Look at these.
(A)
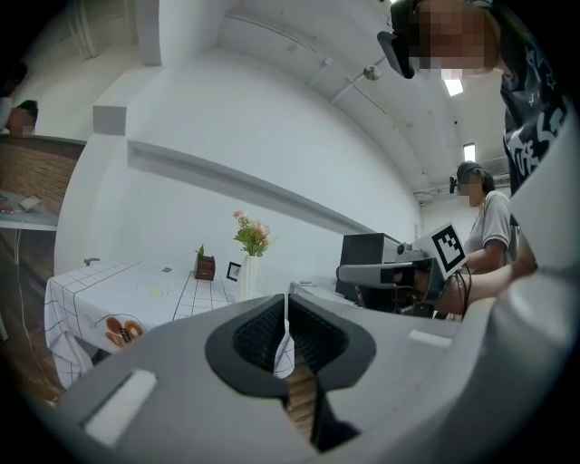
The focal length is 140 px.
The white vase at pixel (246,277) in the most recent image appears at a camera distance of 49.8 cm.
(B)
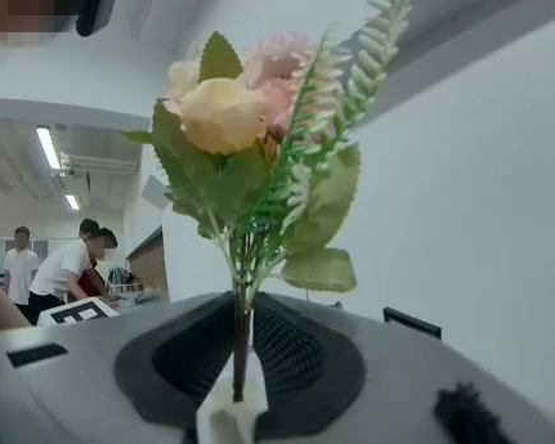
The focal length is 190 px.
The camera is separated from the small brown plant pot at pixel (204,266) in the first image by 68.6 cm.
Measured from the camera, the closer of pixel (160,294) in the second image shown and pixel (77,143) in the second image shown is pixel (160,294) in the second image shown.
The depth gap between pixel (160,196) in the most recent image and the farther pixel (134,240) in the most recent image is 181.4 cm.
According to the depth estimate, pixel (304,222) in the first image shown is 124.7 cm from the camera.
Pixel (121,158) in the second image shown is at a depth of 276.9 cm.
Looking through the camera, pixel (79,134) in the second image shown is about 185.1 cm away.
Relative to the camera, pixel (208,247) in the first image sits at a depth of 87.8 cm.
